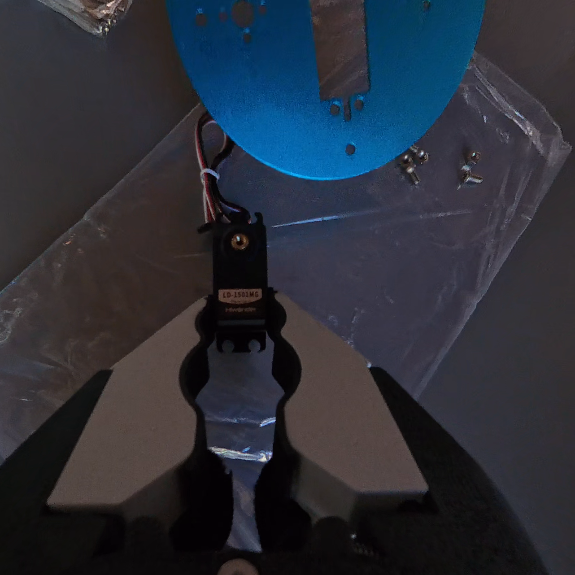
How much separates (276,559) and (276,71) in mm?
152

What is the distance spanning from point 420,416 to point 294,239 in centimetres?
11.7

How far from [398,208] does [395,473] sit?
0.514 ft

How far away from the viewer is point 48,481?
0.058 m

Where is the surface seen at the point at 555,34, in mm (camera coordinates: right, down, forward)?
(159, -149, 264)

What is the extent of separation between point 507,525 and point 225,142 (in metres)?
0.184

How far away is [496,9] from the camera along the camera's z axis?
26.2cm

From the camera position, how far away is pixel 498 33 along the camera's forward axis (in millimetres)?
256

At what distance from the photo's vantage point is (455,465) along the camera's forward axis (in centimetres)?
7.1

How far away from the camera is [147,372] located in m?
0.087

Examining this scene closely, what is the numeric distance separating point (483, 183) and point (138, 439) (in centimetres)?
21.7

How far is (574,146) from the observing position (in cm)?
23.7

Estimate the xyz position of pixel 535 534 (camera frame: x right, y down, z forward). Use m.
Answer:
(0.107, 0.110, 0.160)

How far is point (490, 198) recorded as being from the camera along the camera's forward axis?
21.4 cm

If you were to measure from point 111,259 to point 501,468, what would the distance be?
0.663ft

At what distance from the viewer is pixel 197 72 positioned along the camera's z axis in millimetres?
136

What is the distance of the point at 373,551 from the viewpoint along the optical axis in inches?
2.28

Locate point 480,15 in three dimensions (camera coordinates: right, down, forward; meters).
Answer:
(0.072, -0.102, 0.164)
